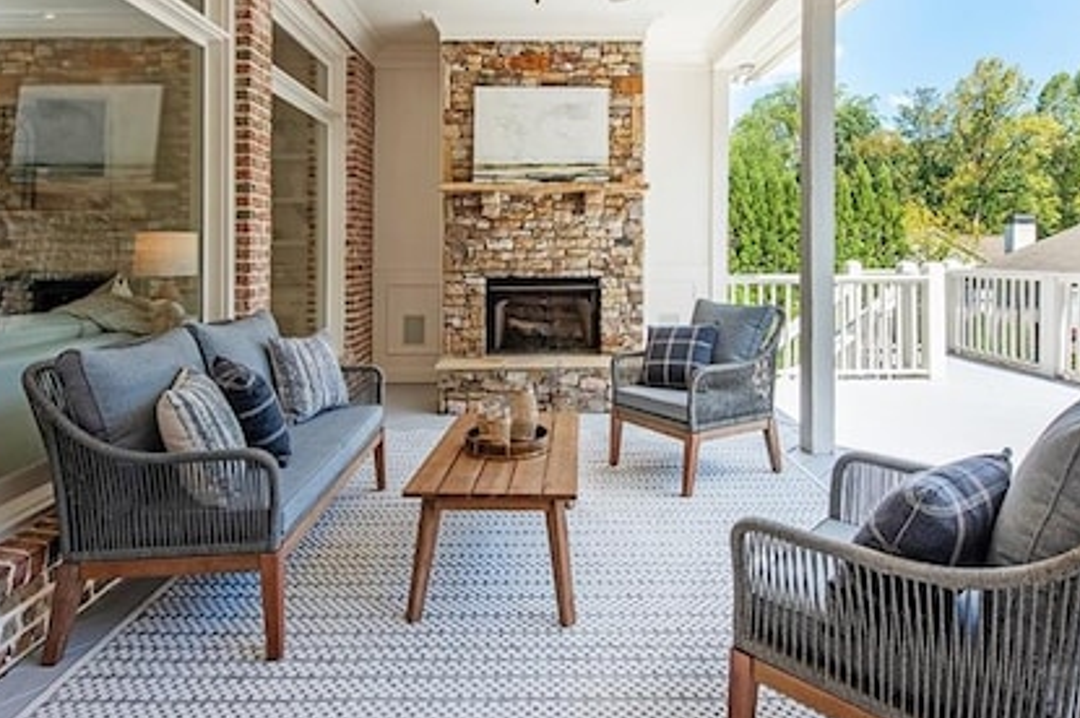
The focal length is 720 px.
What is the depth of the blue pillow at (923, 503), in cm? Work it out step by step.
Edges: (853, 542), (1009, 455)
Real size ≈ 35.5 cm
Apparent size = √((1009 − 853)² + (542 − 455)²) = 179 px
Distance from the camera = focal length × real size ÷ apparent size = 720 × 35.5 ÷ 179 = 142.8 cm
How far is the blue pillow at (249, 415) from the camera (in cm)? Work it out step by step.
Edges: (227, 358), (283, 466)
Real size ≈ 44.0 cm
Apparent size = √((283 − 227)² + (466 − 358)²) = 122 px
Distance from the camera = focal length × real size ÷ apparent size = 720 × 44.0 ÷ 122 = 259.7 cm
